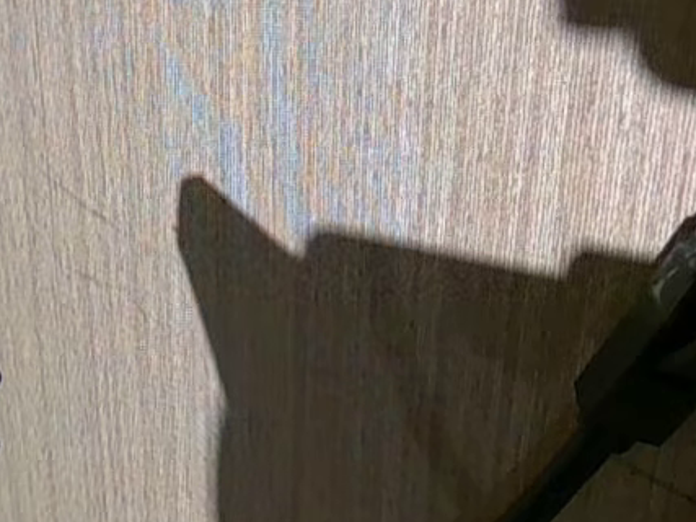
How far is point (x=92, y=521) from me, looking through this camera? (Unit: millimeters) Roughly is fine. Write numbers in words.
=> Two hundred twenty-three millimetres.
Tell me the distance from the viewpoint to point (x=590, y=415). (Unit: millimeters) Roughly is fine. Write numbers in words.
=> One hundred thirty-three millimetres.
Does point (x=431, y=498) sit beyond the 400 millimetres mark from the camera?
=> No.
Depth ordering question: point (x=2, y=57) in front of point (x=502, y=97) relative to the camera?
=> No.
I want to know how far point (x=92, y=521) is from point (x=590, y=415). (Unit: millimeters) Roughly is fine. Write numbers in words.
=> One hundred thirty millimetres.
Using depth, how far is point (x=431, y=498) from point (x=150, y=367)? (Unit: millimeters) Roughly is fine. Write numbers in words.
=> Sixty-one millimetres.
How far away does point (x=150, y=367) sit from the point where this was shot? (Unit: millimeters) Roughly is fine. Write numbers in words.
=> One hundred ninety-seven millimetres.
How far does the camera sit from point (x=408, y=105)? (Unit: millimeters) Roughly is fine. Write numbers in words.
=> One hundred fifty millimetres.
